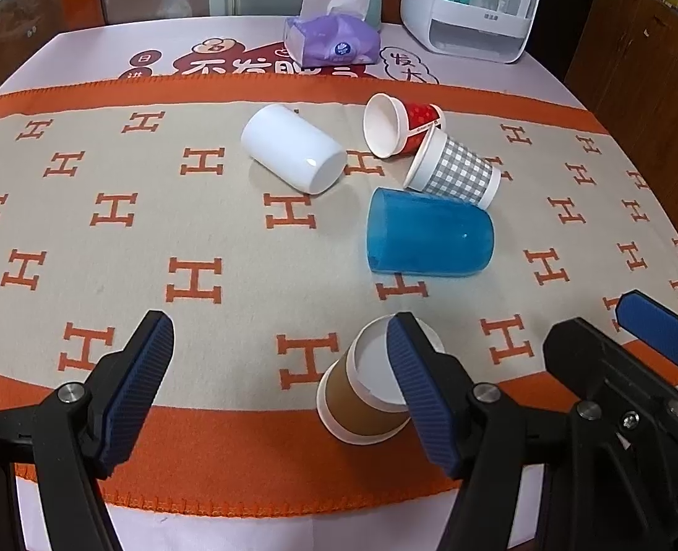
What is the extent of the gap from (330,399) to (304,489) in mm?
69

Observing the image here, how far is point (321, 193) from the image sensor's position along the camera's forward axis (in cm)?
38.1

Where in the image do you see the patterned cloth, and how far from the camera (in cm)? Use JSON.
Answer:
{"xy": [44, 221], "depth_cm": 30.3}

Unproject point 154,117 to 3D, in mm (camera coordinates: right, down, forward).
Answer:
(-234, -198, 413)

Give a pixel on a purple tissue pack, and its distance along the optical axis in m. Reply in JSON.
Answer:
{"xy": [332, 41], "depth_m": 0.508}

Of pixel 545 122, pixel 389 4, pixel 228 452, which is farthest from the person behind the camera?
pixel 389 4

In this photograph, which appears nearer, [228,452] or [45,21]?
[228,452]

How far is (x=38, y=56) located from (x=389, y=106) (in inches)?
27.88

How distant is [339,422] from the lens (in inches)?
9.42

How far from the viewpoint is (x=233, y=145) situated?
40.2 centimetres

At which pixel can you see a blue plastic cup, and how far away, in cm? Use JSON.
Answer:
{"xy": [429, 234], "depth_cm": 30.2}

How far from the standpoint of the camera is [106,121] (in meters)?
0.398

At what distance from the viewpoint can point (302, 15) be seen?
0.478 meters

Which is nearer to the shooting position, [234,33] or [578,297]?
[578,297]

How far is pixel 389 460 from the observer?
0.826 feet

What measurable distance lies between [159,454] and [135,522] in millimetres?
58

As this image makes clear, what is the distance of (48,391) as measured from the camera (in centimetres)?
22.3

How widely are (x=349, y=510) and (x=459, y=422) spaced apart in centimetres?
19.4

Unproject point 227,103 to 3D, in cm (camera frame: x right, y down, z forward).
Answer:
(-14.4, -22.4, 44.7)

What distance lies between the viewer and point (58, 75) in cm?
45.2
